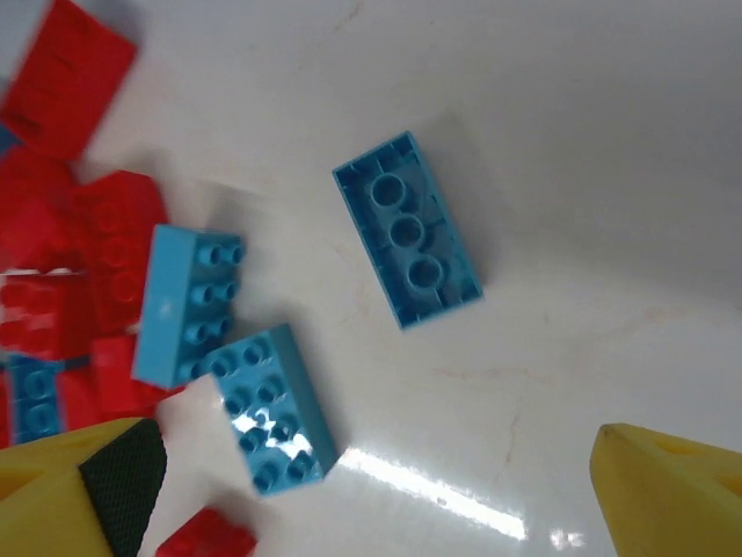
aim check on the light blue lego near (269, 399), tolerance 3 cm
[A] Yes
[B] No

B

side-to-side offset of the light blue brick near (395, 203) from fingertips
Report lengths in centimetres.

Right 0.8 cm.

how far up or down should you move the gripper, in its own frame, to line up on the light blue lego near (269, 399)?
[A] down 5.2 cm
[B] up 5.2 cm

A

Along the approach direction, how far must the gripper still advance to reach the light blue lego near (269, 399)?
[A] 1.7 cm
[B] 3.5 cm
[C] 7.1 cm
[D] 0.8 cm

C

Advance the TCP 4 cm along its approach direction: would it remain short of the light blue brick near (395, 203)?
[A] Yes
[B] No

A

